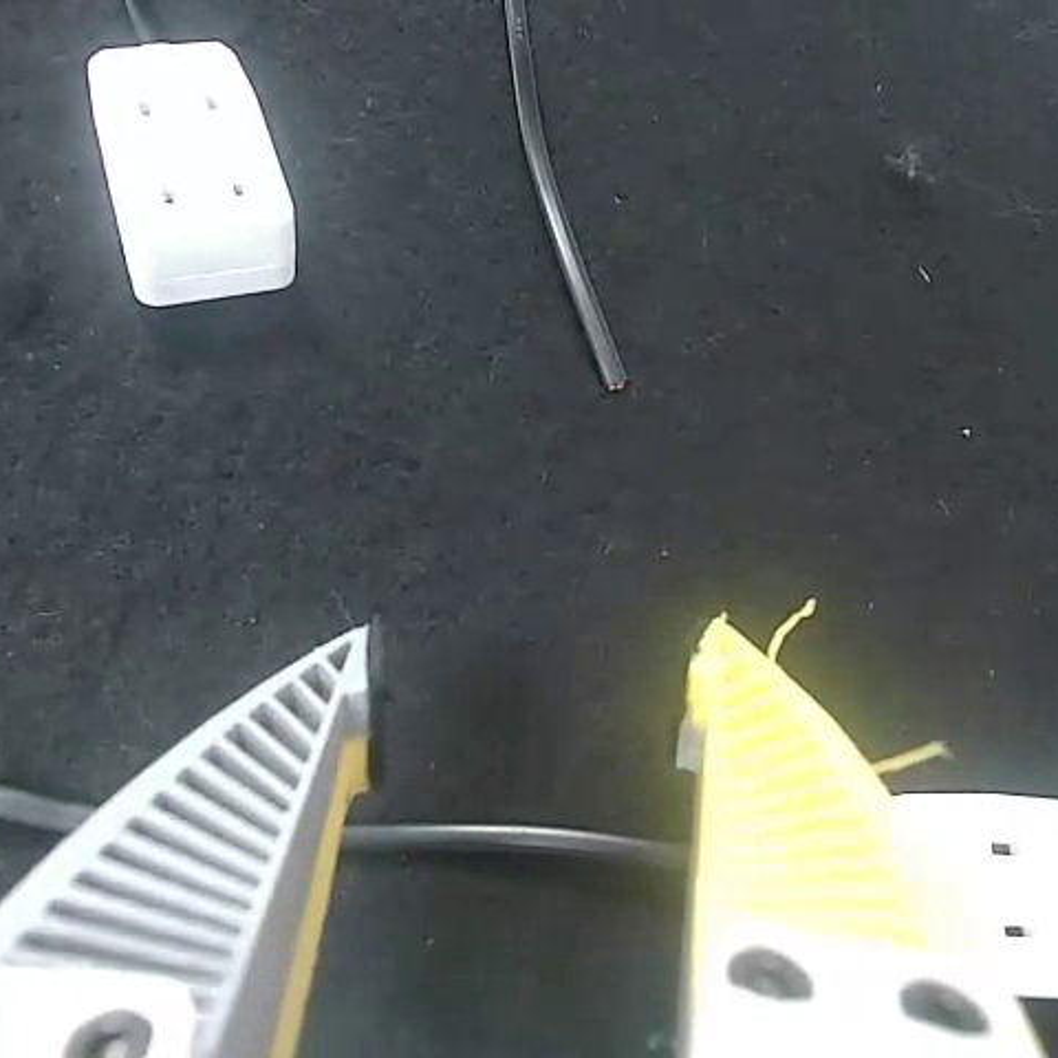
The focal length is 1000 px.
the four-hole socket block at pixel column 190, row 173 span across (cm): 3.0
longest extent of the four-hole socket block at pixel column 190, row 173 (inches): 1.9
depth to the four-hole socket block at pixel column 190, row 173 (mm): 177
